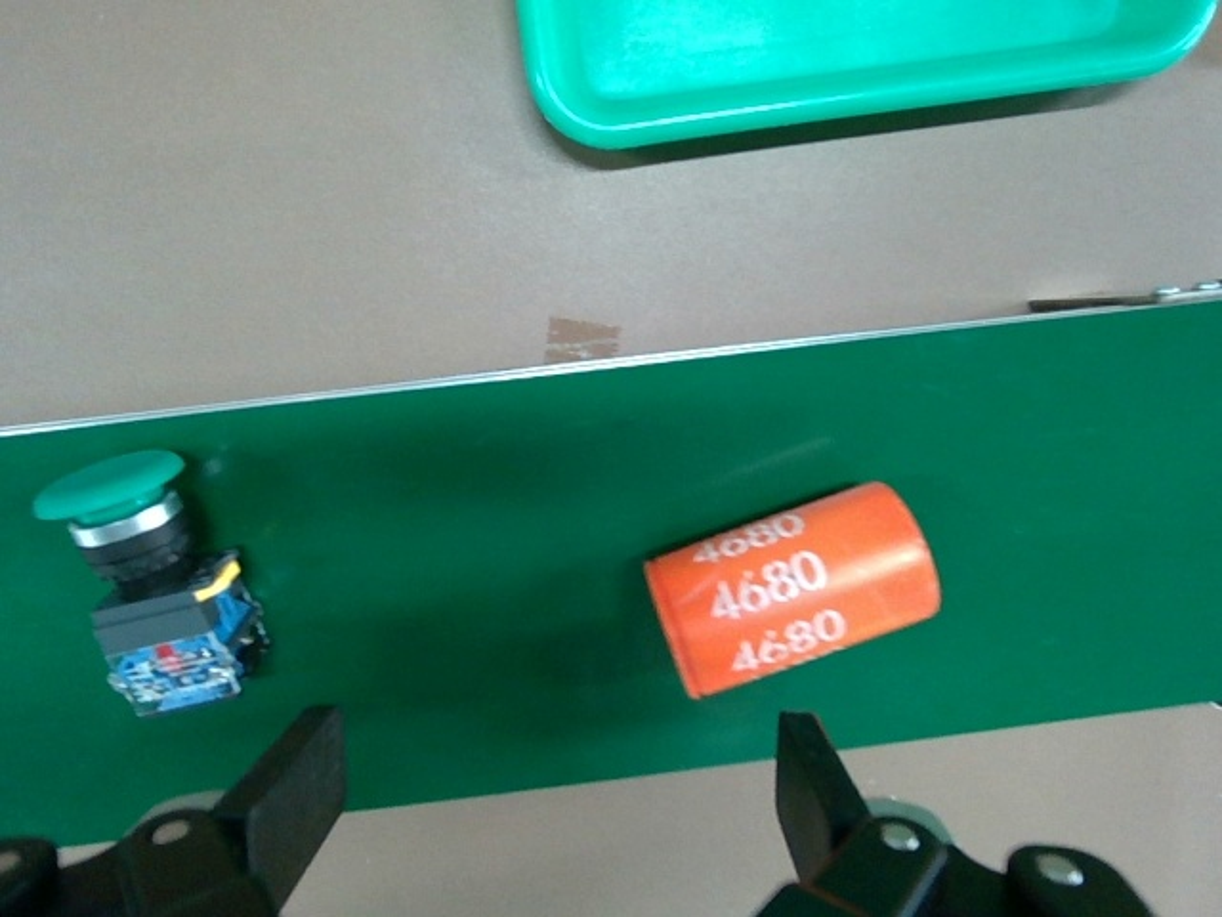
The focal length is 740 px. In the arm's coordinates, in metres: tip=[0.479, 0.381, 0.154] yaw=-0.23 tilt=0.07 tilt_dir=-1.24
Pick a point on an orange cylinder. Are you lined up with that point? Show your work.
Orange cylinder: at (795, 591)
Spot straight below the gripper: (572, 591)
Error right in the image ≈ 0.065 m
Error up in the image ≈ 0.013 m
Image right, in the arm's axes = (cos(yaw), sin(yaw)) = (cos(-0.23), sin(-0.23)) = (0.974, -0.228)
Image up, in the arm's axes = (-sin(yaw), cos(yaw)) = (0.228, 0.974)
Move = error right × image right + error up × image up = 0.065 × (0.974, -0.228) + 0.013 × (0.228, 0.974) = (0.066, -0.002) m
Goal = tip + move = (0.479, 0.381) + (0.066, -0.002) = (0.545, 0.379) m
Length of the move = √(0.066² + (-0.002)²) = 0.066 m
Lined up (within 0.02 m)? 0.066 ≥ 0.02, so no
